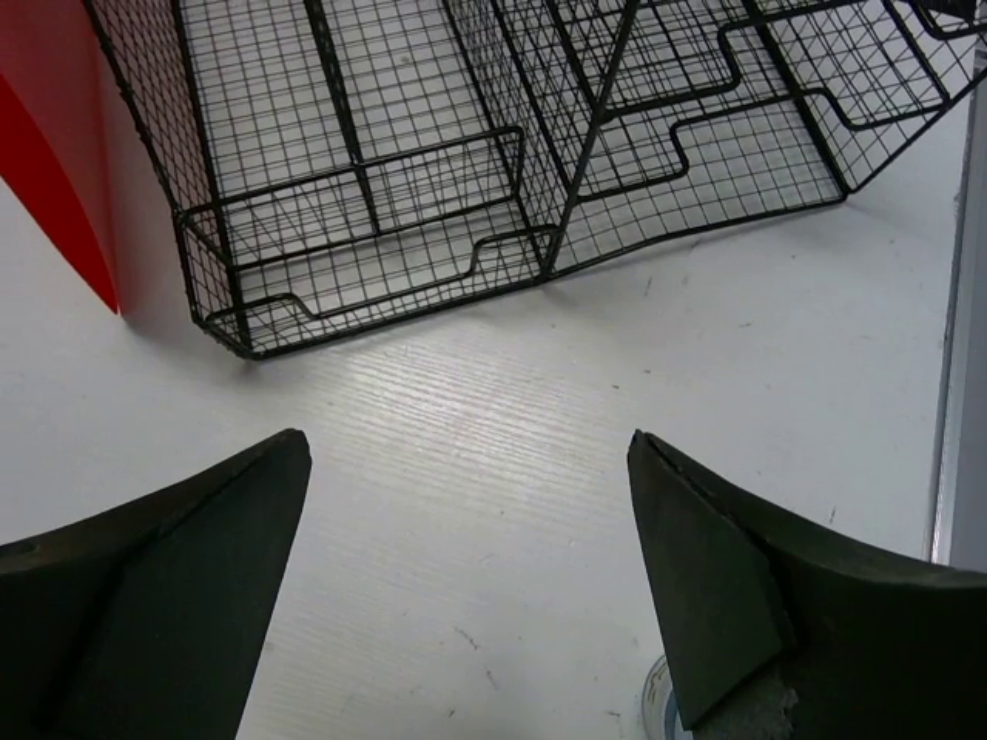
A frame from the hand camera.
camera depth of the rack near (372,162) (mm): 302
the rack L/R of the jaws: left
